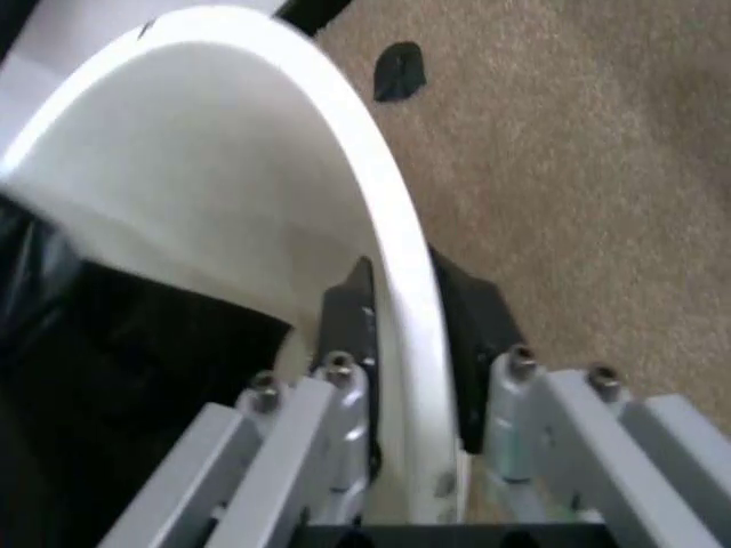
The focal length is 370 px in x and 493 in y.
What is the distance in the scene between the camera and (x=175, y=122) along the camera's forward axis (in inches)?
5.93

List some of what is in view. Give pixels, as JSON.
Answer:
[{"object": "garbage bag", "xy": [104, 376]}]

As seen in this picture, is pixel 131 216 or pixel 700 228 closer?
pixel 131 216

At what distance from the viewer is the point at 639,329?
300 millimetres

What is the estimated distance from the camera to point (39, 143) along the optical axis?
148mm

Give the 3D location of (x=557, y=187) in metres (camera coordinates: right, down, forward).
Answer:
(0.180, -0.061, 0.344)

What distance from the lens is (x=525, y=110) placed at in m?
0.369

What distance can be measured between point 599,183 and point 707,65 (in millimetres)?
113

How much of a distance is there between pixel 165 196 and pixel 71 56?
1.001ft

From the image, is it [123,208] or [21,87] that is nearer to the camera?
[123,208]

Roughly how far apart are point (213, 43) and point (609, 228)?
332mm

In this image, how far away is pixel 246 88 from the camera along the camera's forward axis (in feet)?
0.426

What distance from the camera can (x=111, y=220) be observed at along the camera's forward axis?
177 mm

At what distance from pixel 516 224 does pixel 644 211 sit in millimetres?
102

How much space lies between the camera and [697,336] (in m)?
0.285

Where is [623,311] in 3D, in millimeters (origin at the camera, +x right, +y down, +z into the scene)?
(215, 22, 306)

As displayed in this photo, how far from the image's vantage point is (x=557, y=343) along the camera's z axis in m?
0.318

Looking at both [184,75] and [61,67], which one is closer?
[184,75]
